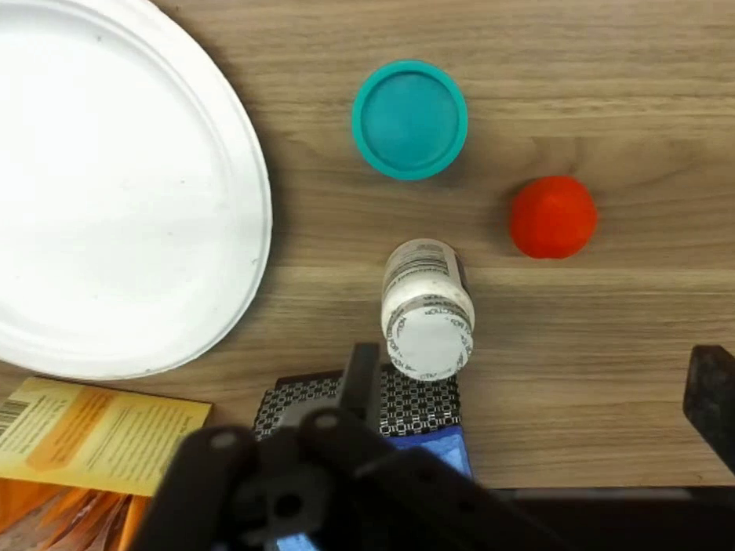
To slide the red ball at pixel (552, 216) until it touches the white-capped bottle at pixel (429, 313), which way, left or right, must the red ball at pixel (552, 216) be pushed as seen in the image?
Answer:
left
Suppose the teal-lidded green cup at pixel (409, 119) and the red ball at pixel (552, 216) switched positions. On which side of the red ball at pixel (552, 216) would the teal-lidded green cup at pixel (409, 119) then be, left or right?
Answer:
right
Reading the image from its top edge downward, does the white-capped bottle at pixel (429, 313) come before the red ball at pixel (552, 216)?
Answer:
no
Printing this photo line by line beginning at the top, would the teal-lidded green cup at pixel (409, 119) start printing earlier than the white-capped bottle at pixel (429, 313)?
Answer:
yes
